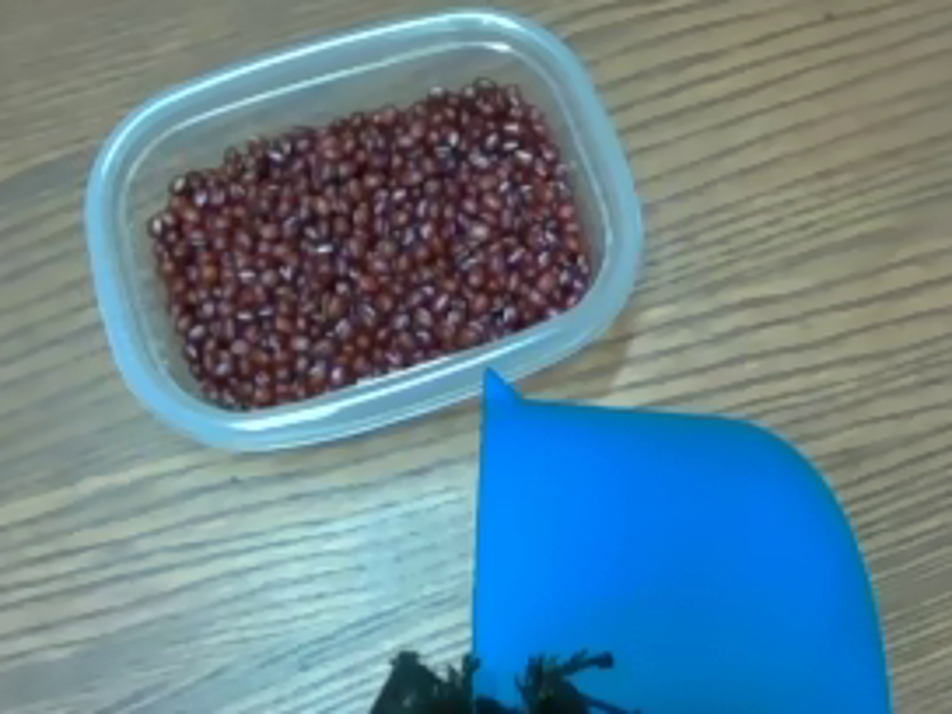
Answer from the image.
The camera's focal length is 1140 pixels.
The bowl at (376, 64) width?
I'd estimate 16.0 cm.
